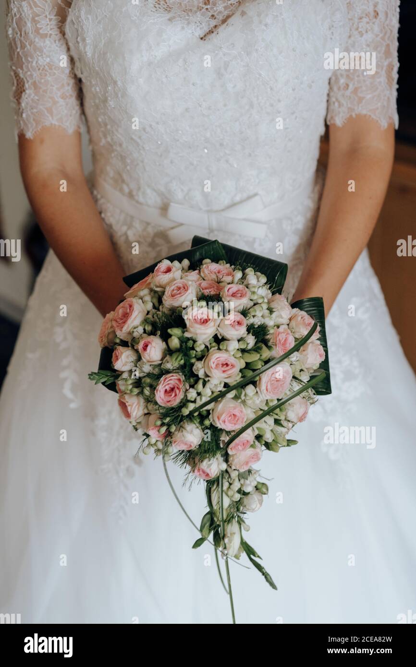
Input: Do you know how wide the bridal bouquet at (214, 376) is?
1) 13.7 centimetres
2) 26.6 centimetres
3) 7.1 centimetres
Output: 2)
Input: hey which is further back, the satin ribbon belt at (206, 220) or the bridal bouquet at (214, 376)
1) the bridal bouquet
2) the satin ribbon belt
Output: 2)
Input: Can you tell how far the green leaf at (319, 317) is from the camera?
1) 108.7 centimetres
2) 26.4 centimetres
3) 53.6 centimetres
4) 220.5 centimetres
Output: 1)
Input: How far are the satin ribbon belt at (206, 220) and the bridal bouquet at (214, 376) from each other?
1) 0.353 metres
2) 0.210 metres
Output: 1)
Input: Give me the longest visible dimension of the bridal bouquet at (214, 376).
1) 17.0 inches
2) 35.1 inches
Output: 1)
